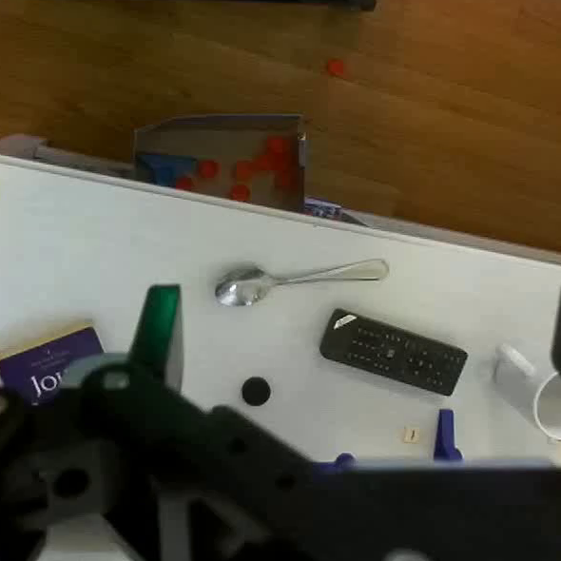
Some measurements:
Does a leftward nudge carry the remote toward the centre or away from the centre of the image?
Toward the centre
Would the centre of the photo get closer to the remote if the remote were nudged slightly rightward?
No
